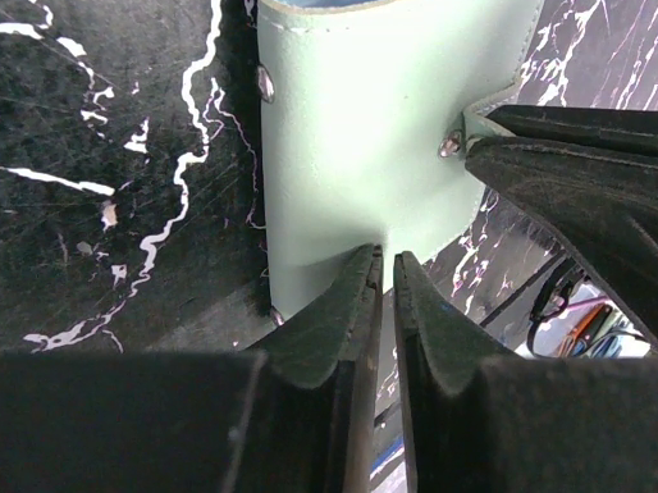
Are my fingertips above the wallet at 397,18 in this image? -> No.
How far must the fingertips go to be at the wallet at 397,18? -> I estimate 72 millimetres.
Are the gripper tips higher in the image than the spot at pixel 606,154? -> No.
